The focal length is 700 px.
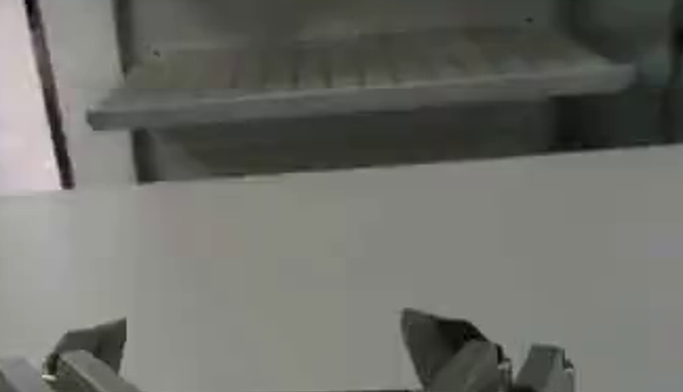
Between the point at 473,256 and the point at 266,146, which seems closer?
the point at 473,256

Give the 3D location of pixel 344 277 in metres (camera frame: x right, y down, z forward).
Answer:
(0.001, 0.054, 0.469)

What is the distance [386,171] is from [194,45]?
0.978 meters

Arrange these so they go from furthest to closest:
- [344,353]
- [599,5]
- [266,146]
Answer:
[266,146], [599,5], [344,353]

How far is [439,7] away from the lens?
1486mm

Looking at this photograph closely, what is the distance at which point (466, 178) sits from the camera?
2.024ft

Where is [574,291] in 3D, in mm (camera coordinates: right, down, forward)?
(137, 57, 438)

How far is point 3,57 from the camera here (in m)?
1.717

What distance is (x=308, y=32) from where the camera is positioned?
4.907 feet

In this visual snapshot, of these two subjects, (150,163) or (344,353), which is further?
(150,163)

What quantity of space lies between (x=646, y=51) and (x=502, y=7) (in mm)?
384

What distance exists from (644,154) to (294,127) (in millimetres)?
979

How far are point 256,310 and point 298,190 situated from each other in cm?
19.7

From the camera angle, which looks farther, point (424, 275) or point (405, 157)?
point (405, 157)

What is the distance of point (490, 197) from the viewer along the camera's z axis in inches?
22.66

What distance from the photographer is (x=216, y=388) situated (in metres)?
0.363

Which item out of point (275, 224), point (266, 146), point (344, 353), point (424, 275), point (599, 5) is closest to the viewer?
point (344, 353)

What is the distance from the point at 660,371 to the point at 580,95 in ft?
3.856

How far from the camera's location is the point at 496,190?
588 millimetres

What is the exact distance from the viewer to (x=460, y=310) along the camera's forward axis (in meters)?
0.425

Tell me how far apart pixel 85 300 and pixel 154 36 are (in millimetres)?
1139

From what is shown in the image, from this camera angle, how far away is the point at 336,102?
45.83 inches

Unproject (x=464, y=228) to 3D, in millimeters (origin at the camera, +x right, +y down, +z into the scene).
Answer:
(88, 24, 524)
